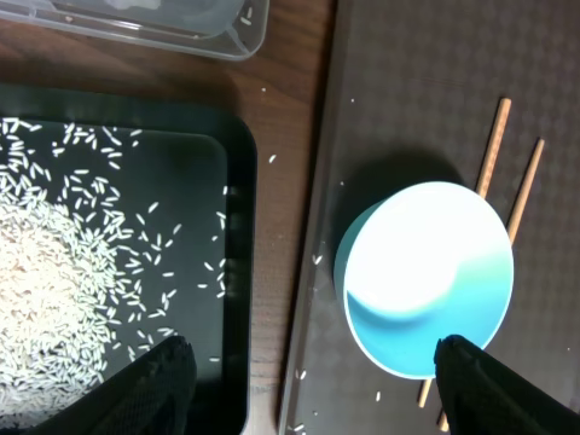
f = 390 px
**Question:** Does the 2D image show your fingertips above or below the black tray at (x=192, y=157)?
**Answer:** Below.

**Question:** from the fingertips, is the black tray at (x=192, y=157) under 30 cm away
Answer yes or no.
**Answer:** Yes.

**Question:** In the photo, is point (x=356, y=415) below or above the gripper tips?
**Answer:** Below.

